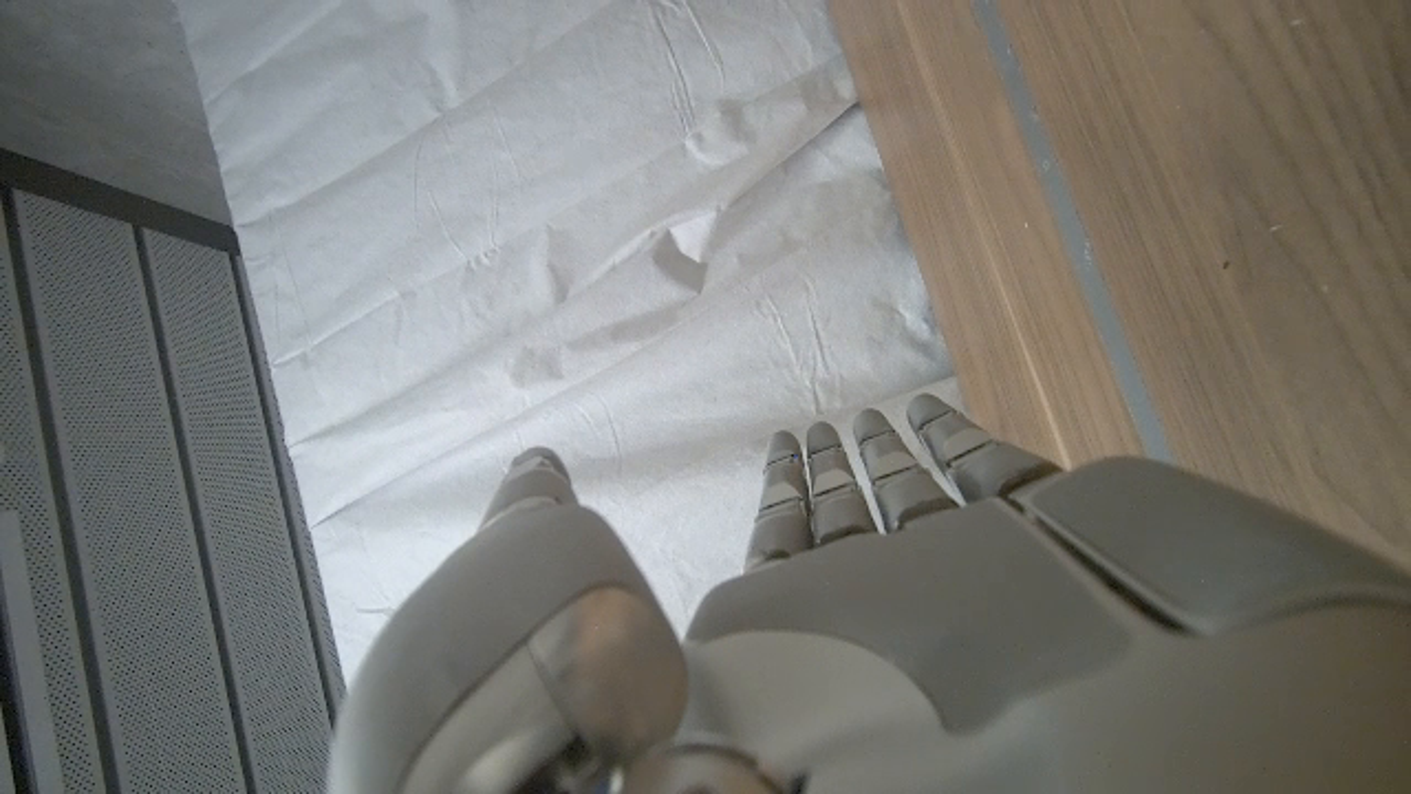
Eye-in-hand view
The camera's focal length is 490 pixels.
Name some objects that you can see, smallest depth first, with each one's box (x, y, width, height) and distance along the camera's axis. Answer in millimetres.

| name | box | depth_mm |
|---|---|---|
| white paper sheet | [179, 0, 771, 673] | 584 |
| gray perforated metal panel | [143, 232, 188, 560] | 1188 |

